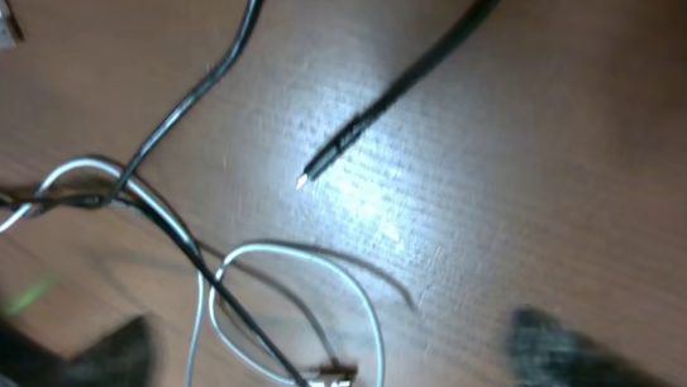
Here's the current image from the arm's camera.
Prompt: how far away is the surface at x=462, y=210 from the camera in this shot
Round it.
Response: It's about 6 inches away.

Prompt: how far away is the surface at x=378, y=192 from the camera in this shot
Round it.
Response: It's about 6 inches away.

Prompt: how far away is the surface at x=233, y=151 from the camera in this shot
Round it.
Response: It's about 7 inches away.

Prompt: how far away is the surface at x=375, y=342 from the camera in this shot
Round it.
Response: It's about 8 inches away.

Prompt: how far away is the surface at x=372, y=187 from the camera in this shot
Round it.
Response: It's about 6 inches away.

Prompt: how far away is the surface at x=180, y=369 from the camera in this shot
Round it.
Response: It's about 11 inches away.

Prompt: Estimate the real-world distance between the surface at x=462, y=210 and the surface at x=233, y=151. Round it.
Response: Looks like 4 inches.

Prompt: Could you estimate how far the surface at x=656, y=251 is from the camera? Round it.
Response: The camera is 5 inches from the surface at x=656, y=251.

